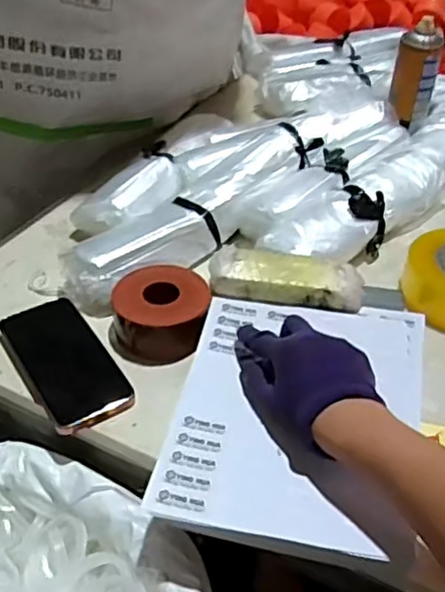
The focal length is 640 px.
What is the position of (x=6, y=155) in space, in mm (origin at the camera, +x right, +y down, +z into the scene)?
(-304, -198, 923)

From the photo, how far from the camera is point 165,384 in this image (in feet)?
2.017

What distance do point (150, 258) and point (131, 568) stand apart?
0.329 m

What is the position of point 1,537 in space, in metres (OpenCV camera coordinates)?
(-0.202, 0.222, 0.587)

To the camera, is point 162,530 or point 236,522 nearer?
point 236,522

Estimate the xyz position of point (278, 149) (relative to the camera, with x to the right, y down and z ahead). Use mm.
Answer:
(72, -187, 821)

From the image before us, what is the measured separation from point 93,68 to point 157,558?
0.640 meters

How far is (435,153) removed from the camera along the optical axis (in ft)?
2.925

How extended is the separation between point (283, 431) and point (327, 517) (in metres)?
0.079

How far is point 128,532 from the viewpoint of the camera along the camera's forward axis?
536 mm

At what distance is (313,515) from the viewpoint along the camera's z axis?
0.476 m

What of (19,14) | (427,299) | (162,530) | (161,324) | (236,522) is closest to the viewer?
(236,522)

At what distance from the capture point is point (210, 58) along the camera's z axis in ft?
3.219

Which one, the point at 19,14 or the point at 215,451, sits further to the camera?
the point at 19,14

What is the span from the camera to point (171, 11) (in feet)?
2.846

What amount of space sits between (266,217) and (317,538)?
40.2cm

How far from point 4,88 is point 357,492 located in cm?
68.5

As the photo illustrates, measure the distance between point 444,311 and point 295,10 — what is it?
1.299 meters

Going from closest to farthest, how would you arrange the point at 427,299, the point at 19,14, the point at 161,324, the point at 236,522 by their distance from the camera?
the point at 236,522 → the point at 161,324 → the point at 427,299 → the point at 19,14

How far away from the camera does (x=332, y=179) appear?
82.3 centimetres

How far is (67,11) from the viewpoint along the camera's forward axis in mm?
815

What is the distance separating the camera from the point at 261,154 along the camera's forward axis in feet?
2.677
